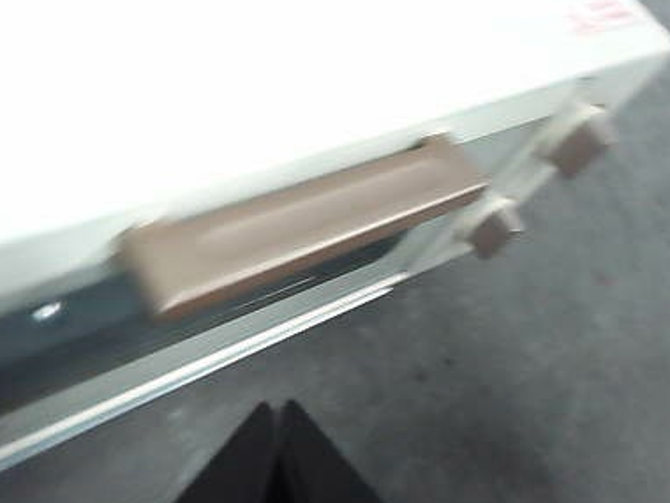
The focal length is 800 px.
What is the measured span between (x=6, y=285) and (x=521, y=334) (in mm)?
382

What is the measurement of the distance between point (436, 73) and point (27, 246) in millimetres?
155

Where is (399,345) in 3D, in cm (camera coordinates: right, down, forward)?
(3.8, 5.6, 48.5)

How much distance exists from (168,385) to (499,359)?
0.22 meters

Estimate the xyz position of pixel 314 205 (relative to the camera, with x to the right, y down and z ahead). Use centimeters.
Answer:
(-0.6, -1.4, 25.0)

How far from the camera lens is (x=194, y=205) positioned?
22.7 cm

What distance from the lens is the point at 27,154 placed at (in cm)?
20.0

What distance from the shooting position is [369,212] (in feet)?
0.84

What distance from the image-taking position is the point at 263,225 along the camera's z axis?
238 mm

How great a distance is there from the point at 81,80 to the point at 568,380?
1.297 feet

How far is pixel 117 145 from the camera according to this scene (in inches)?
8.36

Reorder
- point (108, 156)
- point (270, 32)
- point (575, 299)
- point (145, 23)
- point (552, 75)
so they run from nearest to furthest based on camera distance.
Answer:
point (108, 156) → point (145, 23) → point (270, 32) → point (552, 75) → point (575, 299)

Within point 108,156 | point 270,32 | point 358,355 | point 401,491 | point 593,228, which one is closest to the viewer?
point 108,156

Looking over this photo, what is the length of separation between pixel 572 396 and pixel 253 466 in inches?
17.71

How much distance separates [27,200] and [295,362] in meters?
0.27

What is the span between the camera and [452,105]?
0.28 metres

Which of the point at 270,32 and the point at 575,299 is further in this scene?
the point at 575,299

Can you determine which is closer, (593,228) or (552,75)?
(552,75)

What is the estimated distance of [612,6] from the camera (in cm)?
35.8

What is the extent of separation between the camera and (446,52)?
0.961 ft

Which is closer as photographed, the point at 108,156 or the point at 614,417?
the point at 108,156

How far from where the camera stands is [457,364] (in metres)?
0.49

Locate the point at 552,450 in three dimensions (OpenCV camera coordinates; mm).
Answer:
(128, 117, 487)
